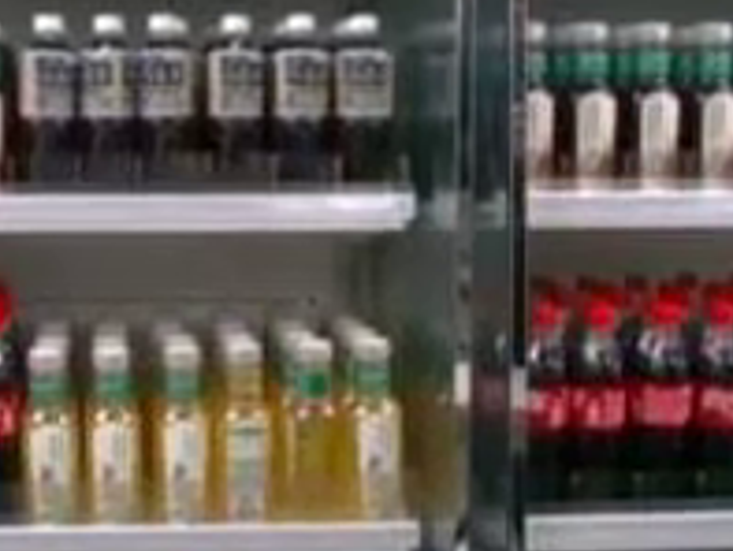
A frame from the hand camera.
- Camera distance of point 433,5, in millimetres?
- 1336 mm.
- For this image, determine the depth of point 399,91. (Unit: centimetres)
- 143.7 cm.
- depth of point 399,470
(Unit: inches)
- 55.2 in.
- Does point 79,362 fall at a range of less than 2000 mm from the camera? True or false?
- True.
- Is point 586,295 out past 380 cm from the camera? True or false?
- False.
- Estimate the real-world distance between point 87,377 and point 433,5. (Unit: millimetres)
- 554 mm.
